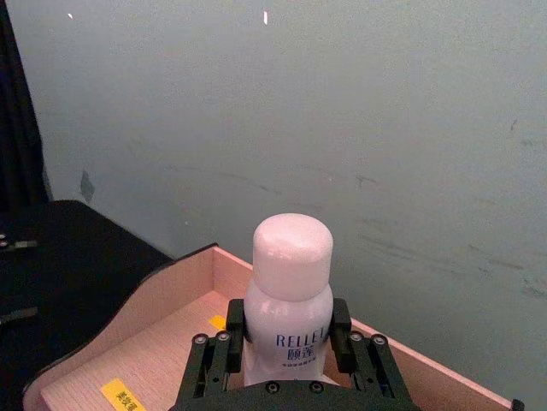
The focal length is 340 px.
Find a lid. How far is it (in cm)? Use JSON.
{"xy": [291, 243], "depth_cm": 13.4}
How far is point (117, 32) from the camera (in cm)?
50.9
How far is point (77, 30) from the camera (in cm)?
57.9
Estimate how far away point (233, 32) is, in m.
0.374
